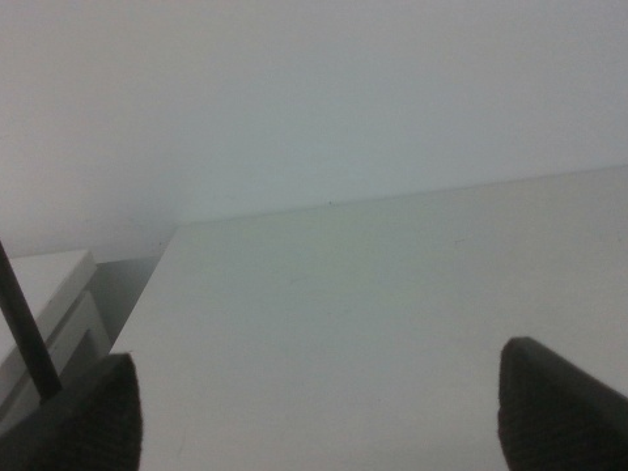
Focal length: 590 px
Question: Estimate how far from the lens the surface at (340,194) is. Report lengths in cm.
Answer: 65.6

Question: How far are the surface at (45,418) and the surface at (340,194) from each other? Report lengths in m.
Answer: 0.576

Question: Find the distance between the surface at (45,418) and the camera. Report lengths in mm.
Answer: 88

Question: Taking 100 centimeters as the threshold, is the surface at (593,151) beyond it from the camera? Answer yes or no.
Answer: No.

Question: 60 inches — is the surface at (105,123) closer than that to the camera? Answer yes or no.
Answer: Yes.

